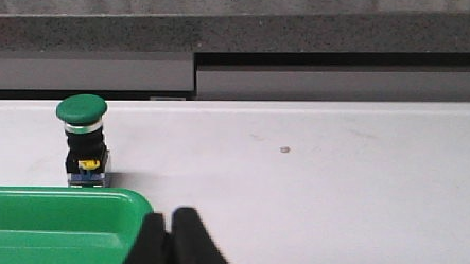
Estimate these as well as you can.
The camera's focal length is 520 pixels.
Width across the green cap near 80,109, please.
Close to 37mm.
